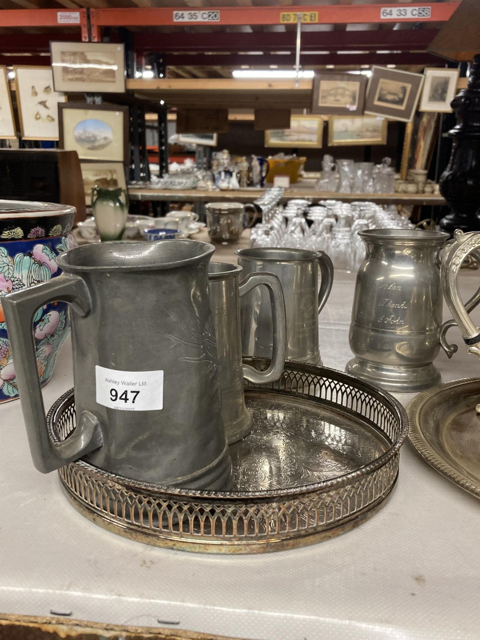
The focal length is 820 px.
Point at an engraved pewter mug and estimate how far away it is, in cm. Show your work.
Location: (233, 340)
Endpoints: (240, 267), (240, 439)
Size in pixels = 439 - 267 = 172 px
True size ≈ 13.2 cm
Distance = focal length * true size / size in pixels = 820 * 13.2 / 172 = 62.9 cm
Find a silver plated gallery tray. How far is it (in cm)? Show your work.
Location: (273, 471)
Endpoints: (81, 512), (404, 435)
Size in pixels = sqrt((404 - 81)^2 + (512 - 435)^2) = 332 px
True size ≈ 23.3 cm
Distance = focal length * true size / size in pixels = 820 * 23.3 / 332 = 57.5 cm
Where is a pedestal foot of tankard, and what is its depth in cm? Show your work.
Location: (395, 376)
Endpoints: (345, 368), (440, 381)
Size in pixels = sqrt((440 - 345)^2 + (381 - 368)^2) = 96 px
True size ≈ 8.5 cm
Distance = focal length * true size / size in pixels = 820 * 8.5 / 96 = 72.6 cm
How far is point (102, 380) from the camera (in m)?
0.552
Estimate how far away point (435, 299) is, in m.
0.715
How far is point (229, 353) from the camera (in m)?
0.627
